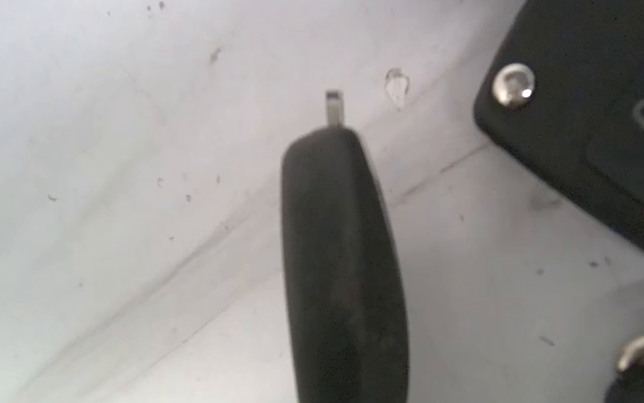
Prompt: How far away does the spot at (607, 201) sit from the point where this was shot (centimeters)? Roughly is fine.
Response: 7 cm

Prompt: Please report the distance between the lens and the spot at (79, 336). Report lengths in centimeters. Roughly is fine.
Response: 13 cm

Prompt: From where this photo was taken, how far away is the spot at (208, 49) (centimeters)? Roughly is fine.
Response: 11 cm

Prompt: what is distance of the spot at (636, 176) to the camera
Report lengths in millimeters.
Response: 66 mm

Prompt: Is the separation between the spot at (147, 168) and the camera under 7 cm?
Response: No

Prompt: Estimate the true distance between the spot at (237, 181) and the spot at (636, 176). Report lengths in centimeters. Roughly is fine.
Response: 8 cm

